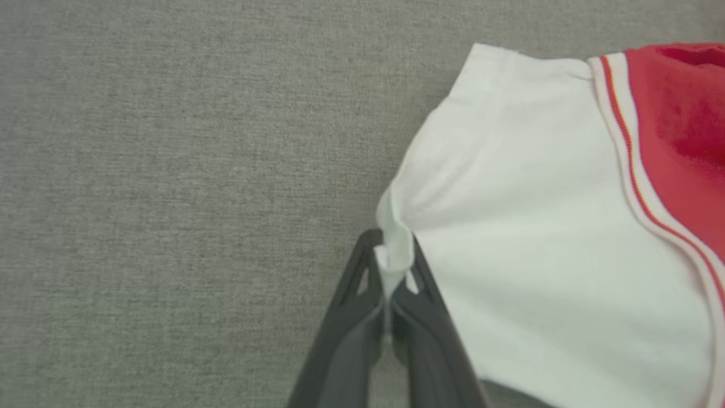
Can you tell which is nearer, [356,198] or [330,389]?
[330,389]

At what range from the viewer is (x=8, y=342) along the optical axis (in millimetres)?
124

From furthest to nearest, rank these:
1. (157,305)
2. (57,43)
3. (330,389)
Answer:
1. (57,43)
2. (157,305)
3. (330,389)

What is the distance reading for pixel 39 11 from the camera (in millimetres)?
169

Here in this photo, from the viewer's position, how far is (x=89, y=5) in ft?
0.564

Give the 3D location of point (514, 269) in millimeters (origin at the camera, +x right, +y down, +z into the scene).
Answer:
(52, 22, 139)

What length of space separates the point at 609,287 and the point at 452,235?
0.059 meters

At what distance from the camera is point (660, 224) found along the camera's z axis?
0.154 meters

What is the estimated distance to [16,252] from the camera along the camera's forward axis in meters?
0.133

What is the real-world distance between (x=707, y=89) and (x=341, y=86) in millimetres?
155

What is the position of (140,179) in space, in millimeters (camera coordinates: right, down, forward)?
(-78, -9, 146)

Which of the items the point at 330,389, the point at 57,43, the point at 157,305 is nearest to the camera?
the point at 330,389

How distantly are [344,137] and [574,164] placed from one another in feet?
0.299

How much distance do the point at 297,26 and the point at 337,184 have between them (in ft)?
0.248

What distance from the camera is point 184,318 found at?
0.132 m

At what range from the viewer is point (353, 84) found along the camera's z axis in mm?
169

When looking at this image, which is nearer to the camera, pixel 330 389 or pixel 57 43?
pixel 330 389

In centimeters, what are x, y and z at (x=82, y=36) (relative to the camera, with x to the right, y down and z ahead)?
(-11.3, -6.8, 16.5)

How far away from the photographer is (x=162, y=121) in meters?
0.154

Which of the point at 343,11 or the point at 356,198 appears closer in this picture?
the point at 356,198

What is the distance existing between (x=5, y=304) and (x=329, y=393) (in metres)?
0.127

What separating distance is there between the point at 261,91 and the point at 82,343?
0.352ft

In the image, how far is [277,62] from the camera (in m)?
0.169
